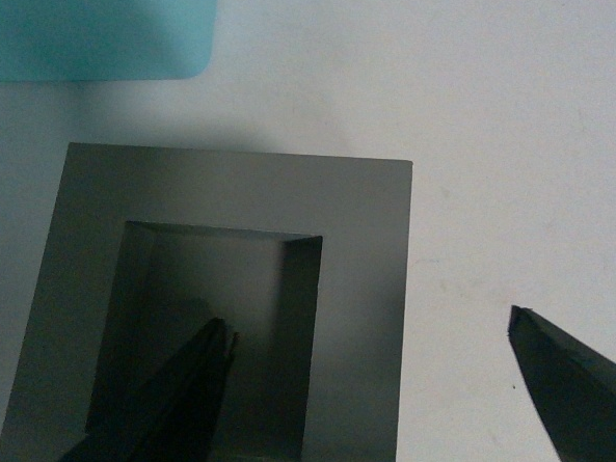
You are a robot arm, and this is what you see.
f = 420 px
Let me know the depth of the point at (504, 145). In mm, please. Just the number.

178

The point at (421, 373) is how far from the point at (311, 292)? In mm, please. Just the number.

83

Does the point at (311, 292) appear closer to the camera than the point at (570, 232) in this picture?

yes

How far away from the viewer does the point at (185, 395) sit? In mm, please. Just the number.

76

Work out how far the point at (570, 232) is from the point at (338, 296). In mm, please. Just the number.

127

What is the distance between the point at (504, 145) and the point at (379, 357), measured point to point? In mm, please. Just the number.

130

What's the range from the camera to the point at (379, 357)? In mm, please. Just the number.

90

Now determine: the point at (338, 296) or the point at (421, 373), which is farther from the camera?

point at (421, 373)

